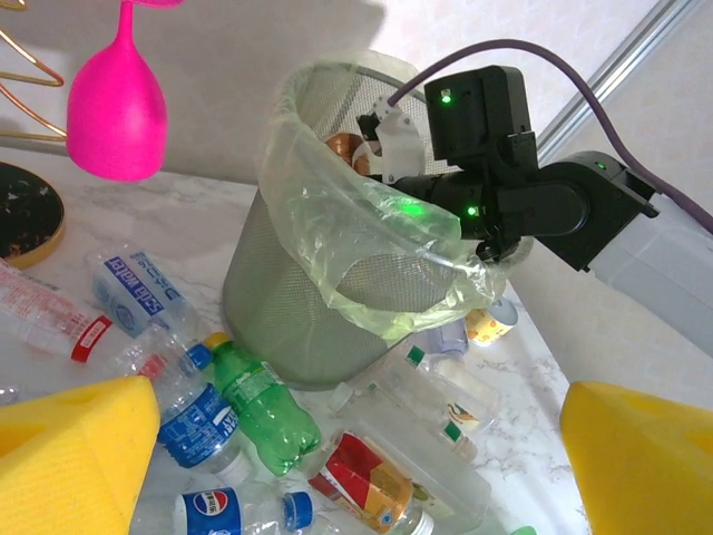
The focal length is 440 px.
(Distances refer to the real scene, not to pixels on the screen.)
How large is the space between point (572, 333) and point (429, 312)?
58.1cm

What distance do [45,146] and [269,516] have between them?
0.528 metres

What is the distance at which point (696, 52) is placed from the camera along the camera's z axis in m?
0.681

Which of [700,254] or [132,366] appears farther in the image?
[132,366]

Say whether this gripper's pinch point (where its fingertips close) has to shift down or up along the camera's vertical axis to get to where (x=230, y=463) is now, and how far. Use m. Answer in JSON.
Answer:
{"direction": "down", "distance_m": 0.149}

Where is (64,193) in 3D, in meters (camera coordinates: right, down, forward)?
(-0.355, -0.088, 0.527)

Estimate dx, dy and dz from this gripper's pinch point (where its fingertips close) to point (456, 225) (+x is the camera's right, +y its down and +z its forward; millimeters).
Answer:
(69, -57, 206)

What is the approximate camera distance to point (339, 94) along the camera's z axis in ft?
1.506

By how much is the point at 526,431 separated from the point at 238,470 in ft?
1.428

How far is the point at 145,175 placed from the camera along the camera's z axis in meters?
0.410

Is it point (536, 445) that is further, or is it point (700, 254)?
point (536, 445)

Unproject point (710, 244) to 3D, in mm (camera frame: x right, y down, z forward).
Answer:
(209, -12, 253)

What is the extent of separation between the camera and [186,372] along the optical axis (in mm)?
390

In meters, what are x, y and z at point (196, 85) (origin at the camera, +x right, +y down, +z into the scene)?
(-0.207, -0.235, 0.565)

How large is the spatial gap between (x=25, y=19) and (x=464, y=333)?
25.55 inches

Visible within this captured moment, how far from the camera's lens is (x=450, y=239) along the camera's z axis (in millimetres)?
300

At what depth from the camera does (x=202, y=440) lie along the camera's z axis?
1.215ft

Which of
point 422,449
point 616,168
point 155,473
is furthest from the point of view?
point 422,449

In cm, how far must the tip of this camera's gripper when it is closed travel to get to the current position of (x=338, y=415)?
41.5

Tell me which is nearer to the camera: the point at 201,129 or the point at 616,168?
the point at 616,168

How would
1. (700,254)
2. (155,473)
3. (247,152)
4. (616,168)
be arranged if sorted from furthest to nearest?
(247,152)
(155,473)
(616,168)
(700,254)

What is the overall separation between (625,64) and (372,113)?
1.958ft

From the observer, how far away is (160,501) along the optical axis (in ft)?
1.219

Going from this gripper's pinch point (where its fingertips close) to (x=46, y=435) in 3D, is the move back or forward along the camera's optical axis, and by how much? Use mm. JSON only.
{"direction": "back", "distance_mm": 27}

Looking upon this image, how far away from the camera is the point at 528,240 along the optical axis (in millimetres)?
381

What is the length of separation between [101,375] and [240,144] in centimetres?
38.3

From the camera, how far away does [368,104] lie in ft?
1.587
